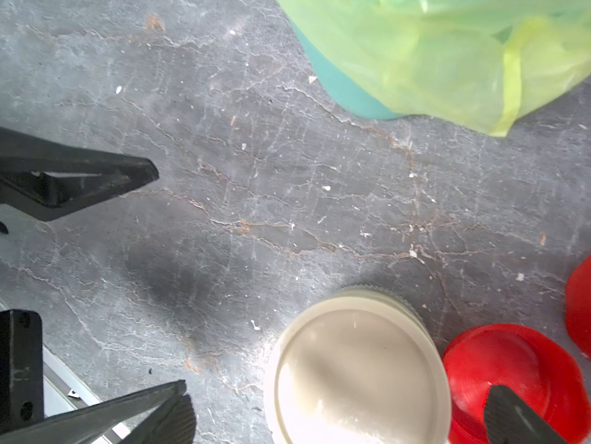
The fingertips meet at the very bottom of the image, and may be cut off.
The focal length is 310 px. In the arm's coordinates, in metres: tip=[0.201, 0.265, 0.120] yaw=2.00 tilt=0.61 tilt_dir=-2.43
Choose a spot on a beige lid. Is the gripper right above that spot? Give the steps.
Beige lid: pixel (356, 381)
Going straight down, the gripper lands at: (350, 383)
Gap right in the picture ≈ 0.003 m
Gap up in the picture ≈ 0.001 m
Picture right, in the arm's axes = (cos(yaw), sin(yaw)) = (cos(2.00), sin(2.00)) = (-0.416, 0.909)
Picture up, in the arm's axes = (-sin(yaw), cos(yaw)) = (-0.909, -0.416)
Move = gap right × picture right + gap up × picture up = 0.003 × (-0.416, 0.909) + 0.001 × (-0.909, -0.416) = (-0.002, 0.002) m
Target = tip + move = (0.201, 0.265) + (-0.002, 0.002) = (0.199, 0.267) m
Distance to move = √((-0.002)² + 0.002²) = 0.003 m
Lined up (within 0.02 m)? 0.003 < 0.02, so yes
